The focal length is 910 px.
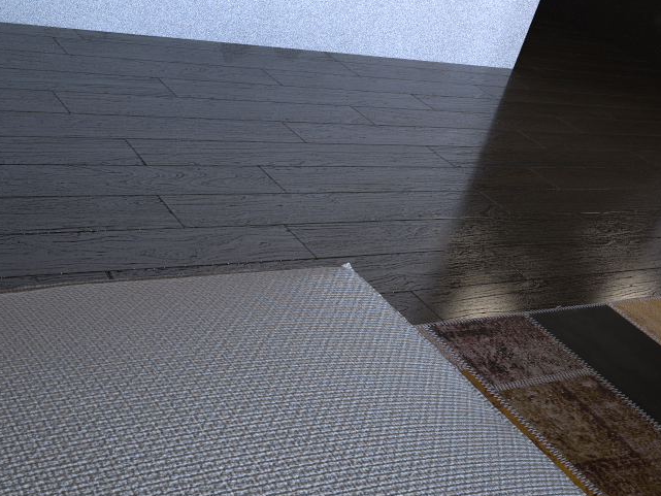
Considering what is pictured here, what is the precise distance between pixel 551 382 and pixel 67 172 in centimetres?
114

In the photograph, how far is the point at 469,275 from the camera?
2207mm

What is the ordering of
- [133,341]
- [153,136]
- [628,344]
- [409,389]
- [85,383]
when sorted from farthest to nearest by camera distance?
1. [153,136]
2. [628,344]
3. [409,389]
4. [133,341]
5. [85,383]

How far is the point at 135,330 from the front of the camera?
0.95m

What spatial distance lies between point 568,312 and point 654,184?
1323 millimetres

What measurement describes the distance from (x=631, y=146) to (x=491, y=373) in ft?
6.93

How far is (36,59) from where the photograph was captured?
2636mm

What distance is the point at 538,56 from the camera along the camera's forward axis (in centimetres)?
470

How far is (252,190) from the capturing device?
89.4 inches

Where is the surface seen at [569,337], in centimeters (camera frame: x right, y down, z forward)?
(52, 19, 206)

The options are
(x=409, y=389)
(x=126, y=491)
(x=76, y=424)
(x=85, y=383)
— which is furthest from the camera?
(x=409, y=389)

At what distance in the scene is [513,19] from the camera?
13.5 feet

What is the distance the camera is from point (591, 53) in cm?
517

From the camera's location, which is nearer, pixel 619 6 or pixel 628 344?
pixel 628 344

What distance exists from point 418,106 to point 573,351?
4.94 feet

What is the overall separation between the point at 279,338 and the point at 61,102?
1.62 meters

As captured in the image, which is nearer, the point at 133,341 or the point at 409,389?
the point at 133,341

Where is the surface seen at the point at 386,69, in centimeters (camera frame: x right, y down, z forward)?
(22, -71, 364)

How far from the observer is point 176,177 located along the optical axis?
2.21 metres

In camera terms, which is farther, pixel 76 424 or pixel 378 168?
pixel 378 168

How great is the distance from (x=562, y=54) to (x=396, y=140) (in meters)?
2.35

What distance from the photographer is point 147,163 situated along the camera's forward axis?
2230 mm

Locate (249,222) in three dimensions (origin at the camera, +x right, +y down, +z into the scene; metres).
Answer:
(-0.19, -0.06, 2.11)
